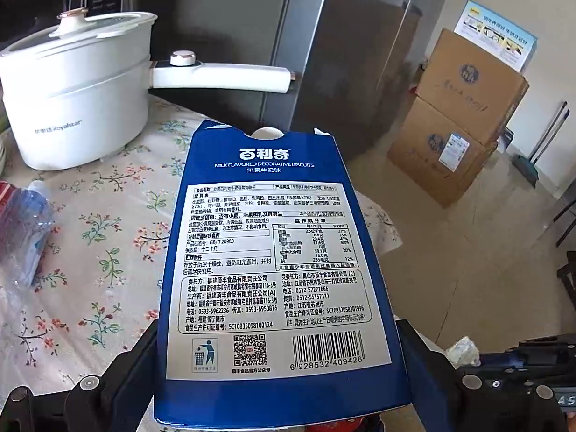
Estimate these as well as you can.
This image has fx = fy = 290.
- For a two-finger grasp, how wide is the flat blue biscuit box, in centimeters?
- Approximately 9.0 centimeters.
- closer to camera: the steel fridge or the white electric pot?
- The white electric pot.
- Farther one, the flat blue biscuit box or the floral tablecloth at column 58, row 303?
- The floral tablecloth.
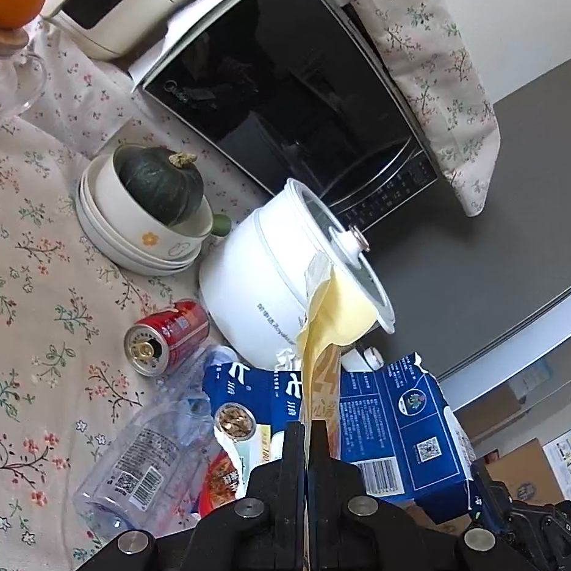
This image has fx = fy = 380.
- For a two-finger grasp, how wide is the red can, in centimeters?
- Approximately 5.0 centimeters.
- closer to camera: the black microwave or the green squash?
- The green squash.
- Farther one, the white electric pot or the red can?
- The white electric pot.
